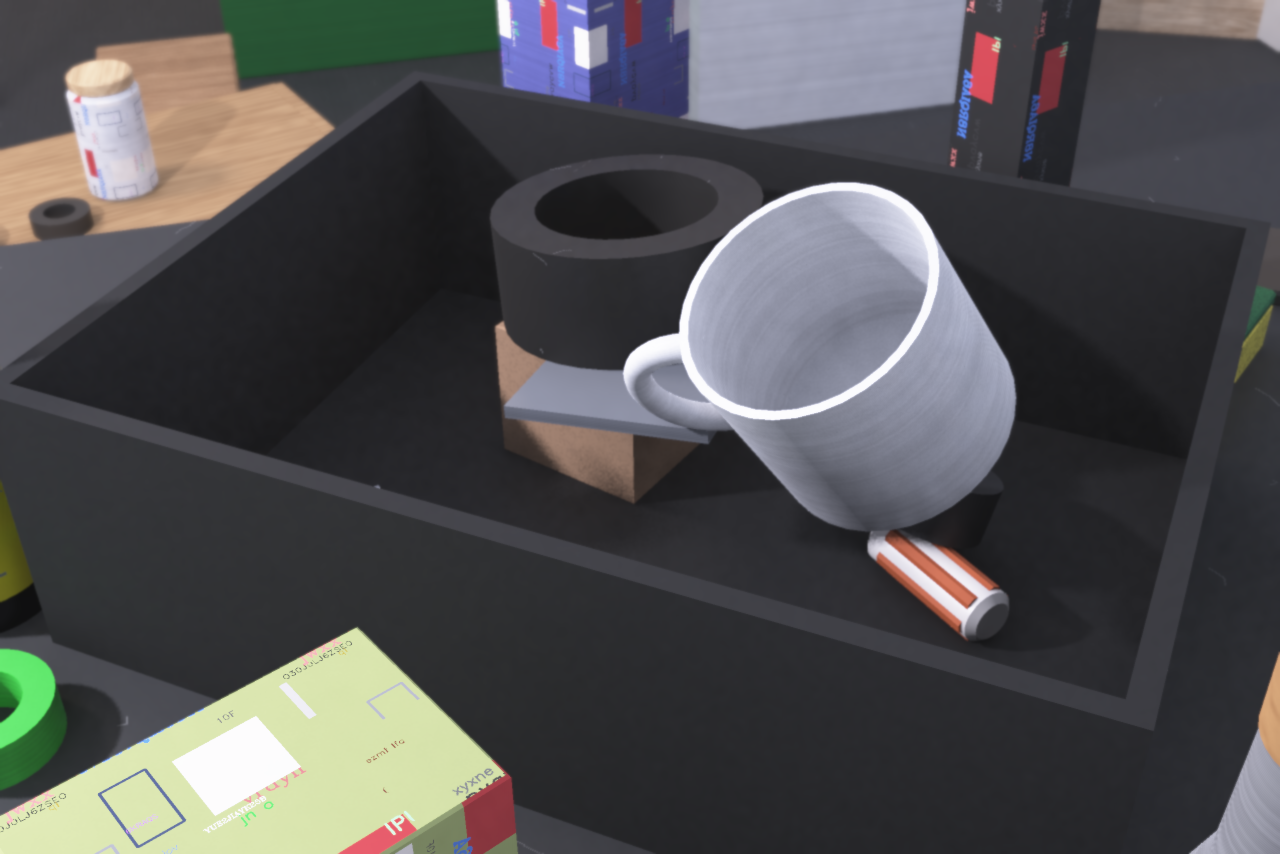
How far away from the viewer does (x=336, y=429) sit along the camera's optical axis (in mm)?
716

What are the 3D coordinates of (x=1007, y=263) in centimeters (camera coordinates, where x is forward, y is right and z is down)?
(67.4, 16.0, -7.1)

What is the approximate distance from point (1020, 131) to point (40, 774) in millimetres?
470

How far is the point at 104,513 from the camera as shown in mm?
545

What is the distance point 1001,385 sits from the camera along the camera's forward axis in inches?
20.34

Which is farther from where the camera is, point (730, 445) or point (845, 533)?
point (730, 445)

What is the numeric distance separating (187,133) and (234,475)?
1.368 m

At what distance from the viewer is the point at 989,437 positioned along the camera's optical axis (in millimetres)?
513

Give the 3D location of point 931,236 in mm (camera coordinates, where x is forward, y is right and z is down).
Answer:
(479, 90, -59)

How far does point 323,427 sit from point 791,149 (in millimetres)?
249

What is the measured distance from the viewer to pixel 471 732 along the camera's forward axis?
0.527m

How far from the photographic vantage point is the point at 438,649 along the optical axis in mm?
509

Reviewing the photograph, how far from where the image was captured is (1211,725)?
0.566m

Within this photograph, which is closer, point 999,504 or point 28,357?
point 28,357

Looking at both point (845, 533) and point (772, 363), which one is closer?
point (772, 363)

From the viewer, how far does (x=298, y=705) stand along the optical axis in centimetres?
35.9

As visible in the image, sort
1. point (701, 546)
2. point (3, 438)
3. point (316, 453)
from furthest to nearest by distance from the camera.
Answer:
1. point (316, 453)
2. point (701, 546)
3. point (3, 438)

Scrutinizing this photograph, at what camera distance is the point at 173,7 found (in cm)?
334.4

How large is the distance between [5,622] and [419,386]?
0.718ft

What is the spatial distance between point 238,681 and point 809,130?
93.69 inches

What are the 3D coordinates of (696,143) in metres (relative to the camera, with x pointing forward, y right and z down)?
(0.706, 0.026, -0.129)

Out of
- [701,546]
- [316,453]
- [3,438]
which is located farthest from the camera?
[316,453]

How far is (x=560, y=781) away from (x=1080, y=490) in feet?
0.925
